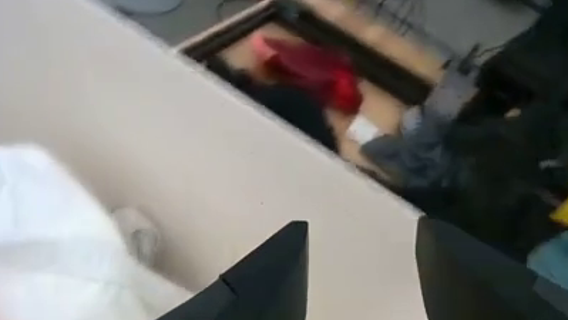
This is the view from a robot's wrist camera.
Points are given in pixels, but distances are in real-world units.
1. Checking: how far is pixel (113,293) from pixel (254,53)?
438 millimetres
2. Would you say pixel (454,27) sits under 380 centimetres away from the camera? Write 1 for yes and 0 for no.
1
